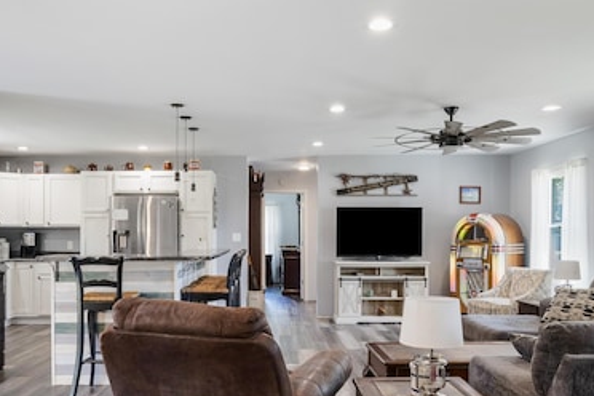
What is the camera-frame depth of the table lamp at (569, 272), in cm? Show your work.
Edges: (569, 259), (569, 288)
Physical size across the view ≈ 29.4 cm
Size in the image = 288 − 259 = 29 px
Focal length ≈ 530 px
Depth = focal length × physical size / size in the image = 530 × 29.4 / 29 = 537.3 cm
